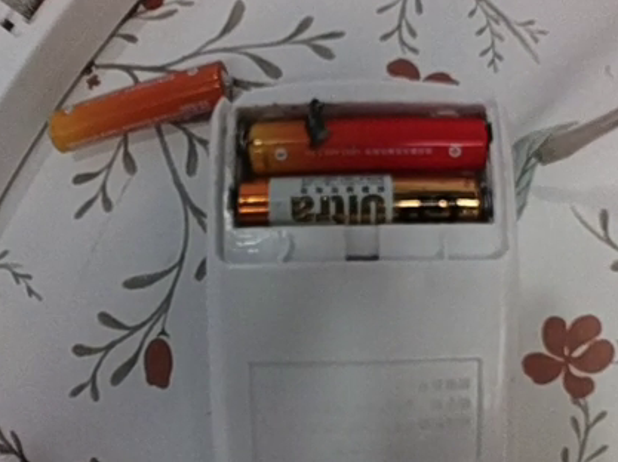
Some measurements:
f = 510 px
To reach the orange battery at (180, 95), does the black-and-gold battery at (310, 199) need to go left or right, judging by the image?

left

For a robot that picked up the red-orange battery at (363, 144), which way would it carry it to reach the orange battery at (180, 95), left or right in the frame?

left

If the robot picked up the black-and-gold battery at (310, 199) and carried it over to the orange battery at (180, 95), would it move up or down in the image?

up

